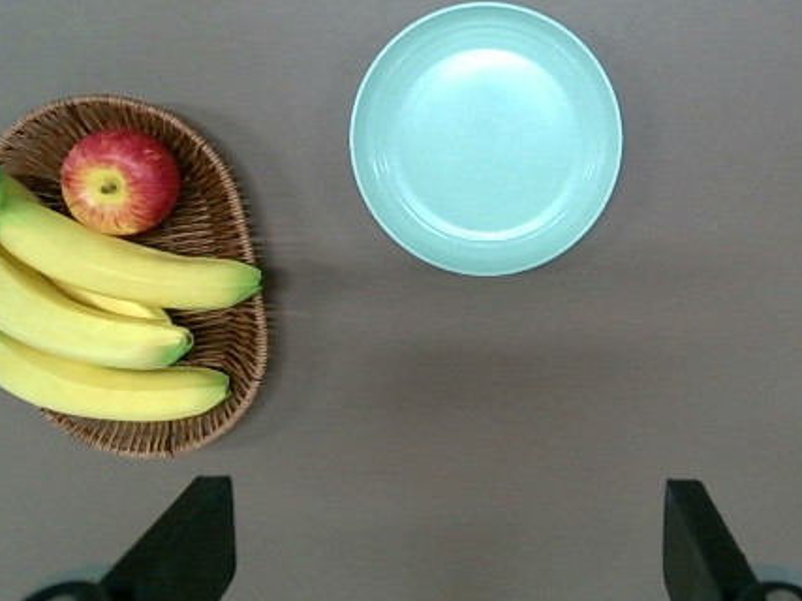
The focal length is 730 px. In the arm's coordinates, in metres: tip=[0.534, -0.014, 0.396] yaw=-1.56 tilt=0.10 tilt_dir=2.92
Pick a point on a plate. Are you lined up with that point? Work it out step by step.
Plate: pixel (485, 121)
Going straight down, the gripper lands at: (497, 202)
Offset right in the image ≈ -0.007 m
Offset up in the image ≈ 0.060 m
Image right, in the arm's axes = (cos(yaw), sin(yaw)) = (cos(-1.56), sin(-1.56)) = (0.011, -1.000)
Image up, in the arm's axes = (-sin(yaw), cos(yaw)) = (1.000, 0.011)
Move = offset right * image right + offset up * image up = -0.007 * (0.011, -1.000) + 0.060 * (1.000, 0.011) = (0.060, 0.008) m
Target = tip + move = (0.534, -0.014) + (0.060, 0.008) = (0.594, -0.006) m
Length of the move = sqrt(0.060^2 + 0.008^2) = 0.061 m
Lined up (within 0.02 m)? 0.061 >= 0.02, so no
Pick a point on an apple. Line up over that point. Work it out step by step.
Apple: pixel (123, 177)
Going straight down, the gripper lands at: (497, 202)
Offset right in the image ≈ -0.255 m
Offset up in the image ≈ 0.031 m
Image right, in the arm's axes = (cos(yaw), sin(yaw)) = (cos(-1.56), sin(-1.56)) = (0.011, -1.000)
Image up, in the arm's axes = (-sin(yaw), cos(yaw)) = (1.000, 0.011)
Move = offset right * image right + offset up * image up = -0.255 * (0.011, -1.000) + 0.031 * (1.000, 0.011) = (0.028, 0.255) m
Target = tip + move = (0.534, -0.014) + (0.028, 0.255) = (0.562, 0.241) m
Length of the move = sqrt(0.028^2 + 0.255^2) = 0.257 m
Lined up before moving (within 0.02 m)? 0.257 >= 0.02, so no
